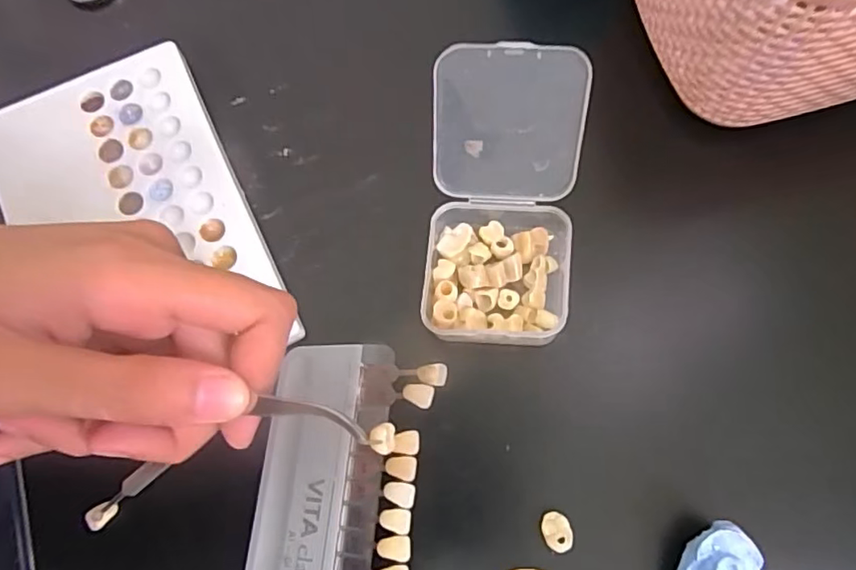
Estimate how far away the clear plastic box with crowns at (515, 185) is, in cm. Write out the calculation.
Edge pixels: (513, 40), (499, 344)
Actual span ≈ 11.3 cm
Span in the image = √((513 − 499)² + (344 − 40)²) = 304 px
Focal length ≈ 570 px
Distance = focal length × actual span / span in the image = 570 × 11.3 / 304 = 21.2 cm
